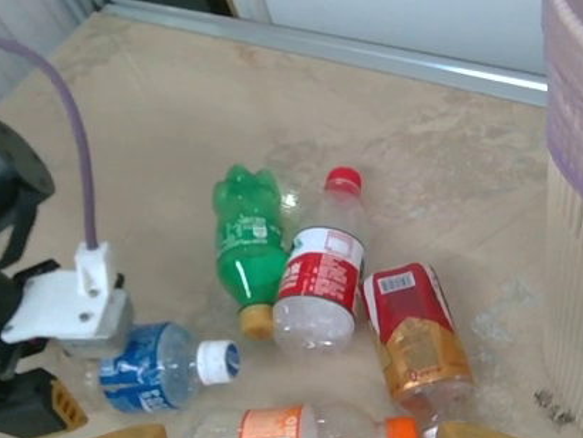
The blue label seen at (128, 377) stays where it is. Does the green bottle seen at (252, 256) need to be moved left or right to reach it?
Left
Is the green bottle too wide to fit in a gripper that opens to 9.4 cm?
No
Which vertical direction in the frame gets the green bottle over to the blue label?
Down
